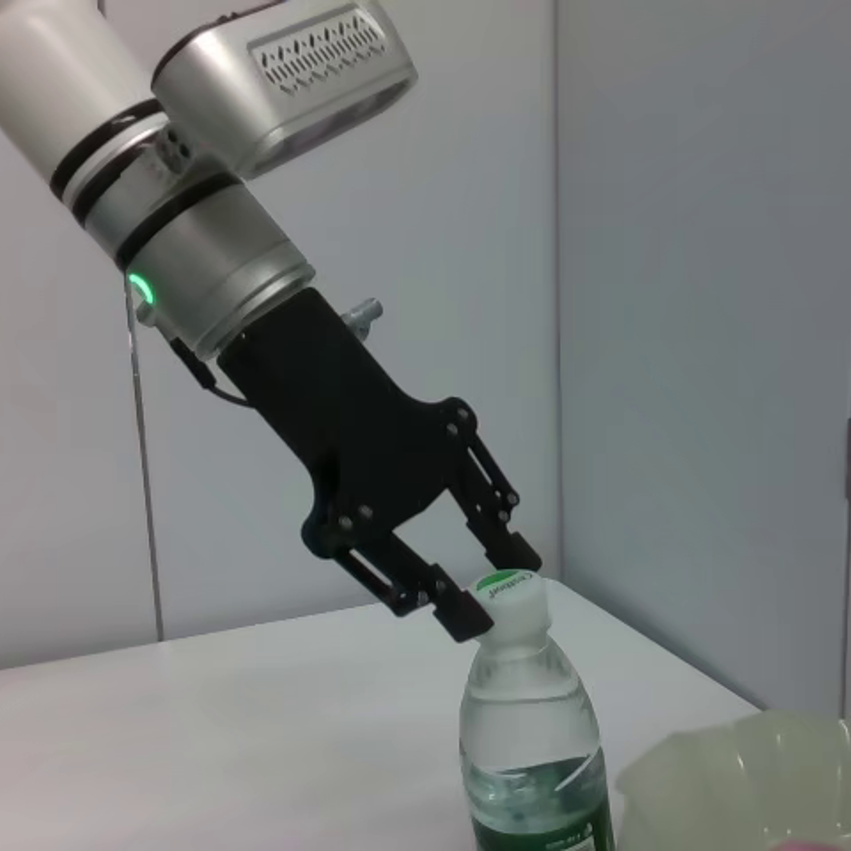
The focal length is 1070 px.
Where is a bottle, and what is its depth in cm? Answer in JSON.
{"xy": [536, 784], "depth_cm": 43.1}
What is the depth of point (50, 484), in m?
0.815
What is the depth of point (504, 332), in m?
0.945
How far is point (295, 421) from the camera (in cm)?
39.0
